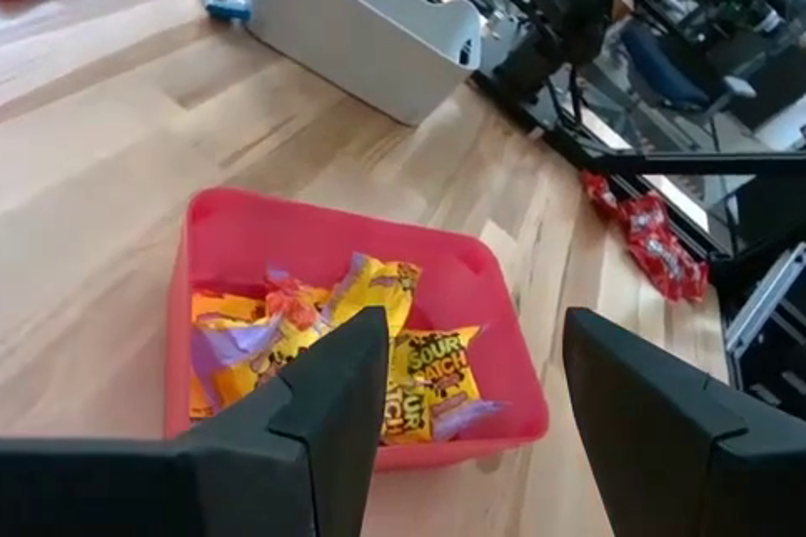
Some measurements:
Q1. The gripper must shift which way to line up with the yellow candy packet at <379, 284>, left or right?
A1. Left

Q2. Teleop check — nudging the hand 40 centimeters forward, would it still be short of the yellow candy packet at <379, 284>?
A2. No

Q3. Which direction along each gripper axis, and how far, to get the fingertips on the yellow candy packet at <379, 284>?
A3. Left: 4.1 centimeters, down: 7.2 centimeters, forward: 18.4 centimeters

